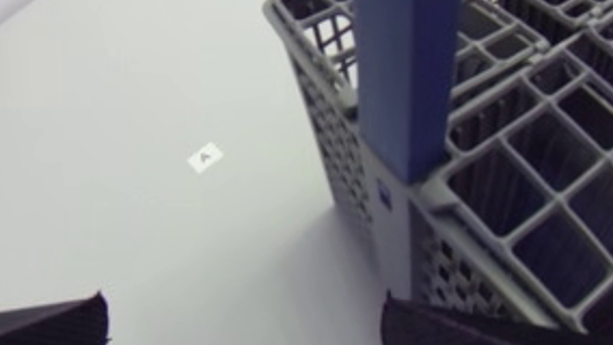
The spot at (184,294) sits 23 cm from the camera.
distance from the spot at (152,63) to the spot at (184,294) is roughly 19 cm
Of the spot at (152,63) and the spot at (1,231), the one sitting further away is the spot at (152,63).
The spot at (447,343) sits 8 cm from the camera.
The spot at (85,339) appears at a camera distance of 9 cm.
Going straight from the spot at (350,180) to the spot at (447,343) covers 11 cm.
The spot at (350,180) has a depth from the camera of 18 cm.
